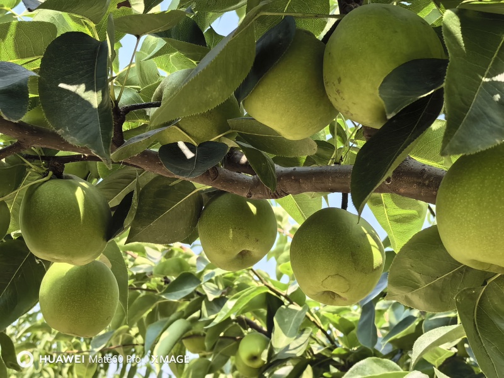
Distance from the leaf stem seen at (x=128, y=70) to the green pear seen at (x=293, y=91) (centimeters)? The straight-line distance between the green pear seen at (x=293, y=91) and the leaf stem seen at (x=128, y=70) is 16.1 cm.
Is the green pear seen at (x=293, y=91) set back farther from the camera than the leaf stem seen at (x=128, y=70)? No.
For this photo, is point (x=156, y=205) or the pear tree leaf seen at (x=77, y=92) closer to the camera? Point (x=156, y=205) and the pear tree leaf seen at (x=77, y=92) differ in depth, and the closer of them is the pear tree leaf seen at (x=77, y=92).
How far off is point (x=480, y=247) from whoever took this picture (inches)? Point (x=480, y=247) is at a depth of 19.5 in.
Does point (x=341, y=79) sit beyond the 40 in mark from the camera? No.
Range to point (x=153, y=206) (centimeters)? The range from the camera to point (x=153, y=206) is 73.8 cm.
